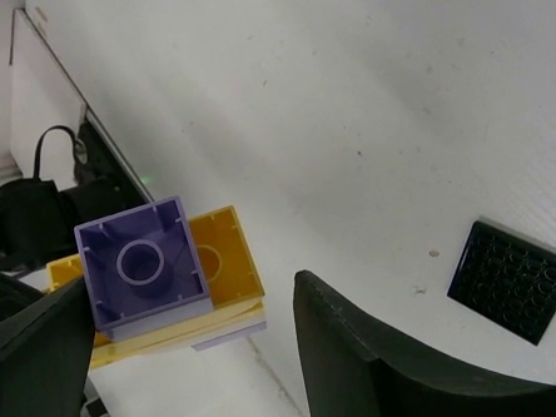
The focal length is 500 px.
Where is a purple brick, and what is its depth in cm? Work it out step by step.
Pixel: (144, 278)
Edges: (123, 211), (158, 328)
Apparent size = √((158 - 123)² + (328 - 211)²) = 122 px
True size ≈ 3.6 cm
Depth = focal length × true size / apparent size = 500 × 3.6 / 122 = 14.8 cm
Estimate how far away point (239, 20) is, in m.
0.333
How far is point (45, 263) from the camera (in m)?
0.469
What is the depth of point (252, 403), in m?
0.469
